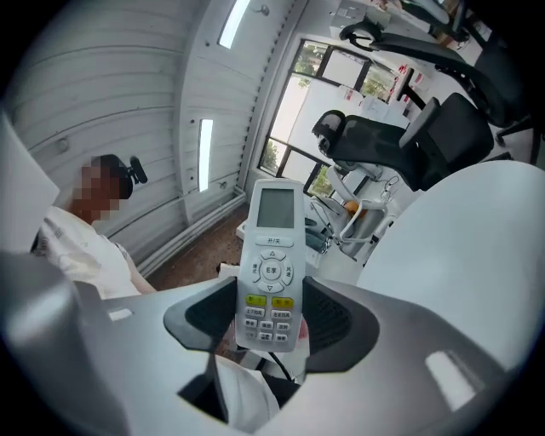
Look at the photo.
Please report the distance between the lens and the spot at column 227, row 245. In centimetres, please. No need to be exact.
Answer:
Its depth is about 297 cm.
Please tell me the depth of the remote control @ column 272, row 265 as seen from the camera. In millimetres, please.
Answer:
I'd estimate 91 mm.
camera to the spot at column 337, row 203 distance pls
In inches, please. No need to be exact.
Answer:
Roughly 40 in.
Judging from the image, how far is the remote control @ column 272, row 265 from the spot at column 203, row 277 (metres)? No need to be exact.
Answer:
Estimated: 2.82 m.
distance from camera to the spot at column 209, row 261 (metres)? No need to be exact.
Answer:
Maybe 2.54 m.
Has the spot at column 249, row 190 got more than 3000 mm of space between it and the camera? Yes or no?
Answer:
yes
